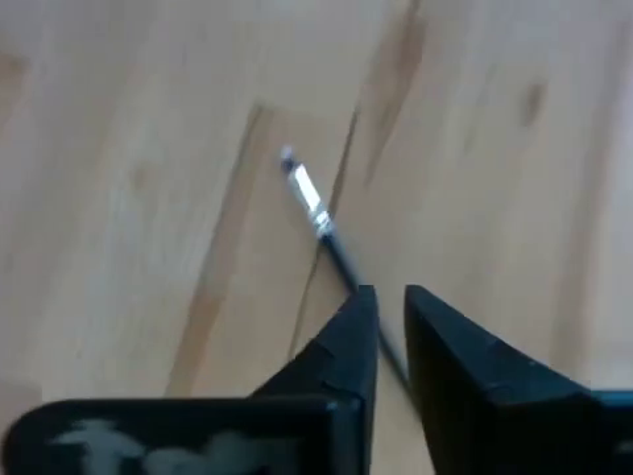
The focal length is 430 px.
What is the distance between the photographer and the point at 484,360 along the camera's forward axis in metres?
0.07

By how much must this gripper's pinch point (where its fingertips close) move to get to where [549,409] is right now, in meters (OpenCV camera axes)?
(0.004, 0.000, -0.065)

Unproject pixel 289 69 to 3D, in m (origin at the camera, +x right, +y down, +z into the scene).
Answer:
(-0.012, -0.075, 0.193)

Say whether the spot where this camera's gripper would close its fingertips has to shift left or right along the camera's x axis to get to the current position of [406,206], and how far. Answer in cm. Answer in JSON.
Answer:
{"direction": "right", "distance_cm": 2.1}

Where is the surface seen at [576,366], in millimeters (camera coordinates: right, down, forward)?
(129, 64, 200)

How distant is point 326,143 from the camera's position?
0.634 feet

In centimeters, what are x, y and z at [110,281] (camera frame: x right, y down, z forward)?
(-8.3, 1.8, 18.2)

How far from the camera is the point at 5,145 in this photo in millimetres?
181

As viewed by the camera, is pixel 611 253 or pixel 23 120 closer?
pixel 23 120

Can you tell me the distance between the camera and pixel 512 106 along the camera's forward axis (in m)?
0.20

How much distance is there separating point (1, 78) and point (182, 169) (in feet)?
0.26

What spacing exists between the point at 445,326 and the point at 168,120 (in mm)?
154

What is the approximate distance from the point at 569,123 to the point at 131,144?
8.14 inches

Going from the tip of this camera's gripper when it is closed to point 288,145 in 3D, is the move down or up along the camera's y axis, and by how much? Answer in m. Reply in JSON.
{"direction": "up", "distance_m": 0.058}

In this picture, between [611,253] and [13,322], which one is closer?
[13,322]

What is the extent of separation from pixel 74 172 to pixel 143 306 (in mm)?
61

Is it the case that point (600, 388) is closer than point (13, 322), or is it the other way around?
point (13, 322)

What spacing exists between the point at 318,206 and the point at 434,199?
0.06m

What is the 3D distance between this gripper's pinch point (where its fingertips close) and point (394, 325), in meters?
0.09

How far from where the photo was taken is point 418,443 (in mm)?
190

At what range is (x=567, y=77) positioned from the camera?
20.6 centimetres

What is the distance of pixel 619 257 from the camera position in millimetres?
205

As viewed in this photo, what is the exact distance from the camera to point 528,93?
0.669 feet

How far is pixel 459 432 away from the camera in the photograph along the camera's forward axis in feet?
0.22

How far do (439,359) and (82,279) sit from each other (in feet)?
0.51
